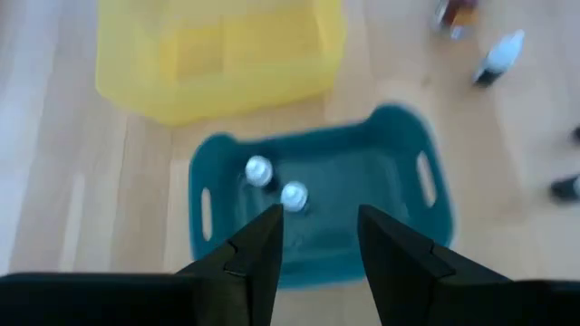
<question>Is the pixel column number of the bottle at <500, 59> higher than that of the image's centre column?</question>
<answer>Yes.</answer>
<question>A stop to keep the bottle at <500, 59> from being shoved away by the gripper should go on which side of the bottle at <500, 59>, right or left, in the camera's view?</question>
<answer>Right.</answer>
